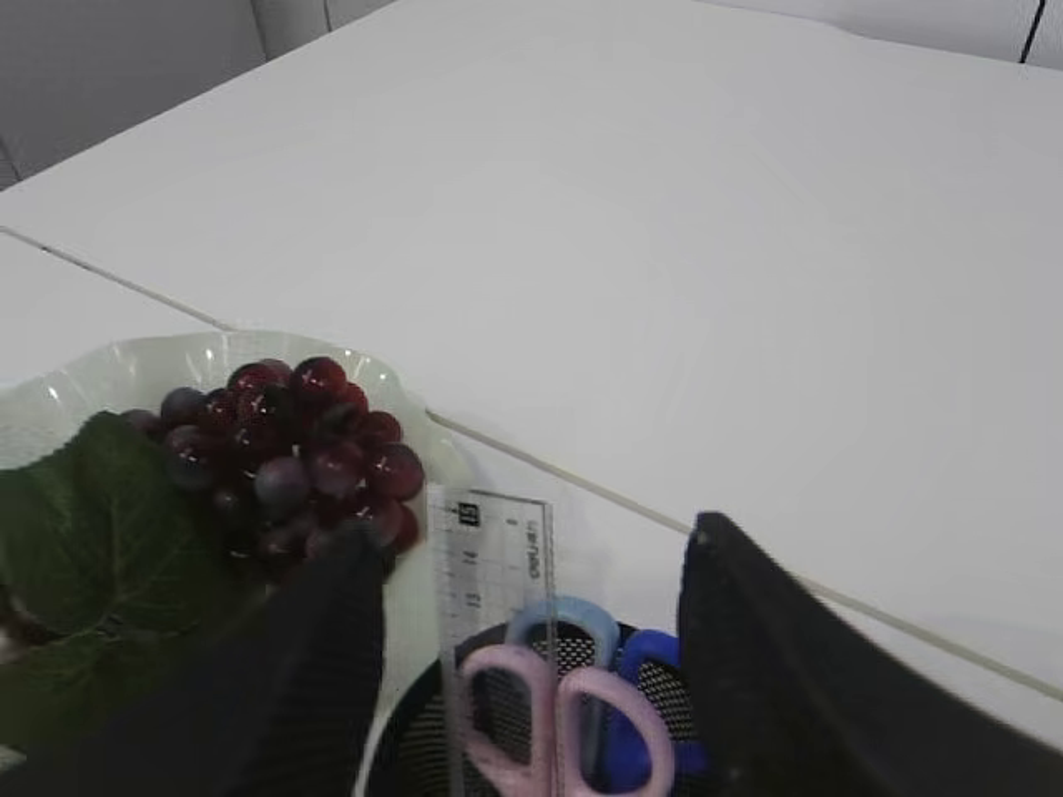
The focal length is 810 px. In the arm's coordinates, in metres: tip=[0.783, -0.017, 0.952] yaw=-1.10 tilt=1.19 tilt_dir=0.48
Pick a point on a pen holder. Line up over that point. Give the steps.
Pen holder: pixel (424, 738)
Going straight down, the gripper lands at: (531, 730)
Gap right in the image ~ -0.024 m
Gap up in the image ~ 0.003 m
Image right, in the arm's axes = (cos(yaw), sin(yaw)) = (cos(-1.10), sin(-1.10)) = (0.454, -0.891)
Image up, in the arm's axes = (-sin(yaw), cos(yaw)) = (0.891, 0.454)
Move = gap right * image right + gap up * image up = -0.024 * (0.454, -0.891) + 0.003 * (0.891, 0.454) = (-0.008, 0.023) m
Goal = tip + move = (0.783, -0.017) + (-0.008, 0.023) = (0.775, 0.006) m
Length of the move = sqrt((-0.008)**2 + 0.023**2) = 0.024 m
Lined up to begin with (within 0.02 m)? 0.024 >= 0.02, so no
